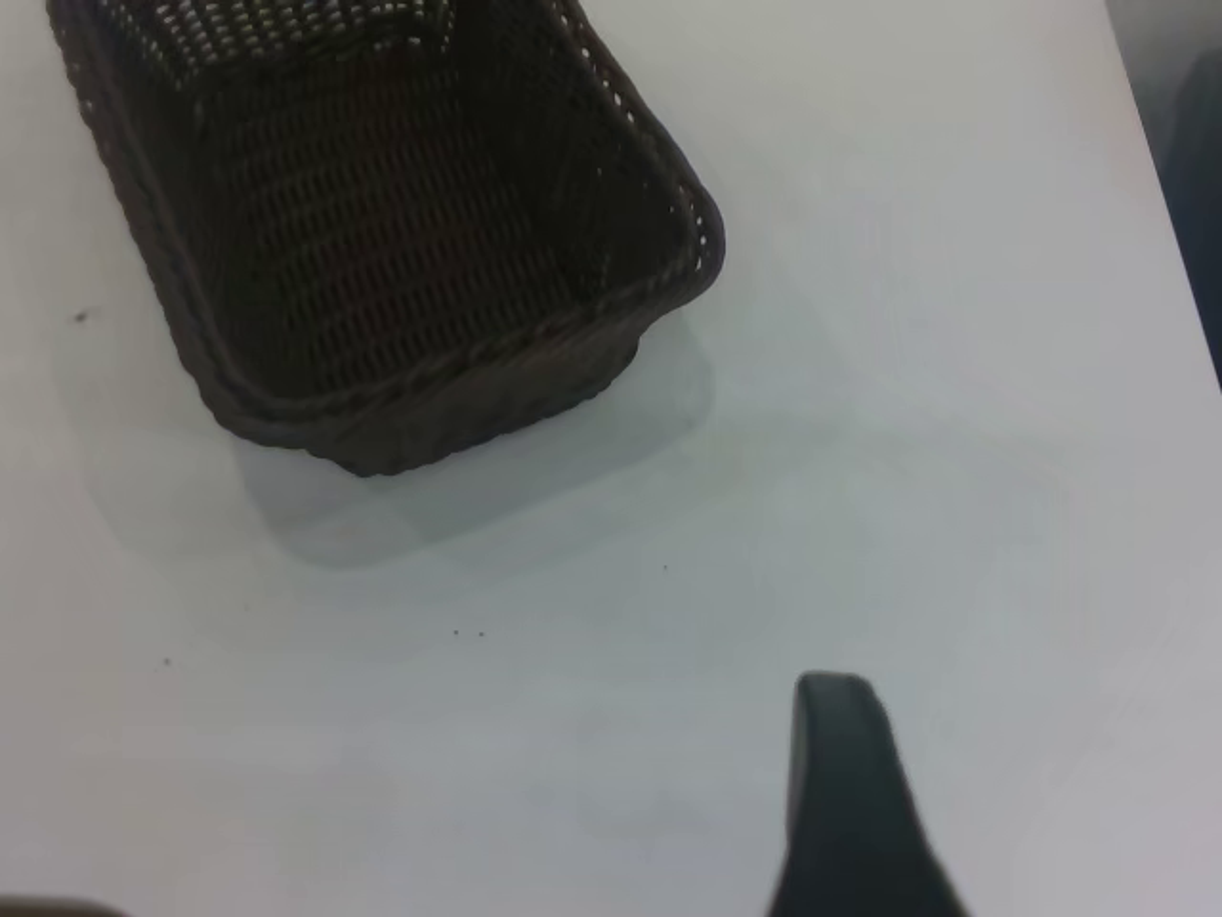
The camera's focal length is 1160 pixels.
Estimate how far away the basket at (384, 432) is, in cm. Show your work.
True span ~ 19.5 cm
Opposite edges: (147, 270), (627, 76)
Span in the image = sqrt((627 - 147)**2 + (270 - 76)**2) = 518 px
Depth = focal length * true span / span in the image = 1160 * 19.5 / 518 = 43.7 cm
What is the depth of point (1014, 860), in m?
0.42
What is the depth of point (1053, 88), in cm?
63.3
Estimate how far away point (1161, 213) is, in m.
0.59
